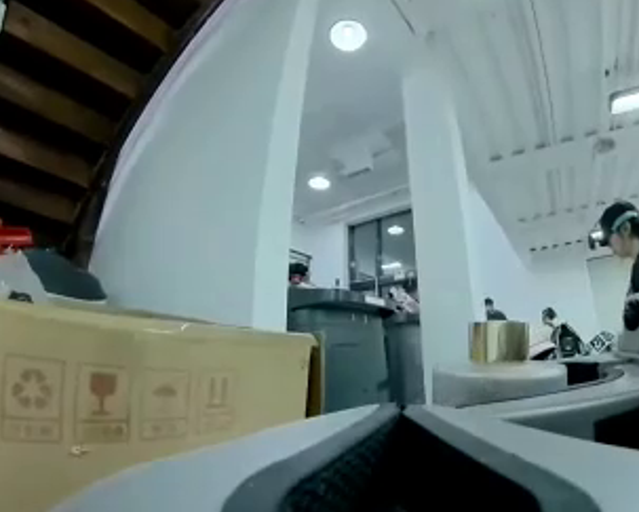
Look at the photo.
Distance between point (344,28) and point (408,384) please
[metres]
4.12
Distance between point (262,89) and point (540,3) please
[metres]
1.70
Distance between point (195,384) and point (226,114) please
[metres]
0.93
Tell me how far into the scene point (540,3) sits, measured from the camera. [metres]
1.23
Can you tell how far point (437,100) is from the camera in metres?
1.50
